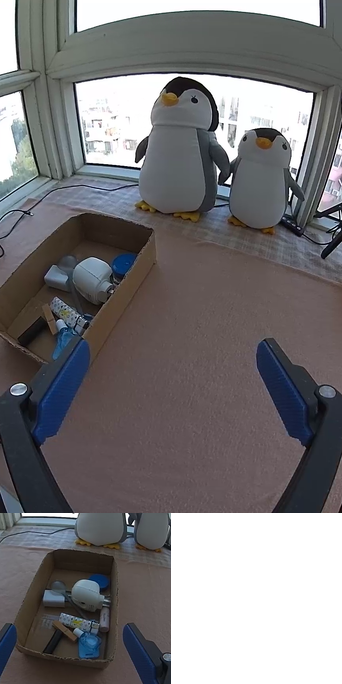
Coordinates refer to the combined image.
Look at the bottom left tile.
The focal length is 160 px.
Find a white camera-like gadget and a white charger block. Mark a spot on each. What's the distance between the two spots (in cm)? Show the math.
White camera-like gadget: at (87, 595), depth ~ 30.6 cm
White charger block: at (52, 599), depth ~ 33.6 cm
Offset across the image ~ 7.1 cm
Depth offset = 33.6 - 30.6 = 3.0 cm
Distance = sqrt(offset across the image**2 + depth offset**2) = sqrt(7.1**2 + 3.0**2) = 7.7 cm
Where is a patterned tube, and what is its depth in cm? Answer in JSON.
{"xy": [77, 621], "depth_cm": 29.7}
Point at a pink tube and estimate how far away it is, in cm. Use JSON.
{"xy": [104, 618], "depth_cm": 29.8}
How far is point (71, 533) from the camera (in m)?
0.59
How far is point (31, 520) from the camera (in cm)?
65.7
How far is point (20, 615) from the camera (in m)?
0.27
